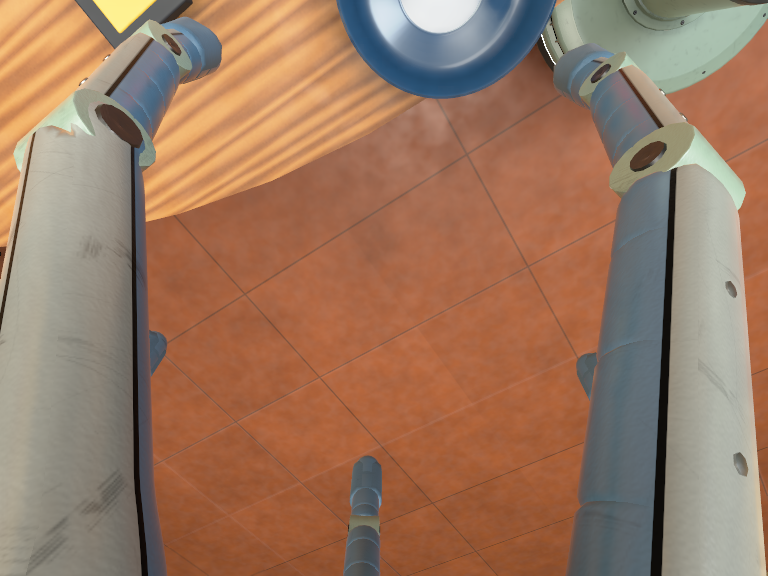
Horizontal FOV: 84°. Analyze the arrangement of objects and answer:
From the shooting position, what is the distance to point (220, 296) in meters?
1.384

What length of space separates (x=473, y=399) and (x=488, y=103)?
3.268ft

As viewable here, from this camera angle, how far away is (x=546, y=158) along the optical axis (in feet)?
3.847

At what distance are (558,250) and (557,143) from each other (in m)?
0.315

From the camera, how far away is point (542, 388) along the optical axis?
153.9 centimetres

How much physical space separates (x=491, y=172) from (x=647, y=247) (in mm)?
1208

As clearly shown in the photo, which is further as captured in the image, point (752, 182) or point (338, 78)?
point (752, 182)

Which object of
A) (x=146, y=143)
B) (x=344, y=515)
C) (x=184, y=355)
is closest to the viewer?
(x=146, y=143)

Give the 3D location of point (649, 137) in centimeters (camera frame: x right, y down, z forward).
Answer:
(4.4, -2.5, 7.1)

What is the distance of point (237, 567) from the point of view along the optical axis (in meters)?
2.067

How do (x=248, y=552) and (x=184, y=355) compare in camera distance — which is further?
(x=248, y=552)

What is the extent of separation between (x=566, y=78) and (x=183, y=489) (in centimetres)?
212.1

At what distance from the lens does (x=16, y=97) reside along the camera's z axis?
398mm

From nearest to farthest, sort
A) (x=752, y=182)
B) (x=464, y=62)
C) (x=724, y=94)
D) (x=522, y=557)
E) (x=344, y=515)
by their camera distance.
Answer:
(x=464, y=62) → (x=724, y=94) → (x=752, y=182) → (x=344, y=515) → (x=522, y=557)

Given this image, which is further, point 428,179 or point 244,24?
point 428,179

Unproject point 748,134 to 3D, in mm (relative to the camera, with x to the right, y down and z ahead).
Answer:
(965, -406, 1137)

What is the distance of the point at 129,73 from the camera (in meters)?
0.079

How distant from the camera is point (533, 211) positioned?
1.241m

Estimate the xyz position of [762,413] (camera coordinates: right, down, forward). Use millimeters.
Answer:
(1391, 461, 1579)

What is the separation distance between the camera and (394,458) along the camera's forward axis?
1.712 meters

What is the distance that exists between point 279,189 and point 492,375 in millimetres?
946

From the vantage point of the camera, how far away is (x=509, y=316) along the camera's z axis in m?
1.404

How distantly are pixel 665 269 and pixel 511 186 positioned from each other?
1.234m
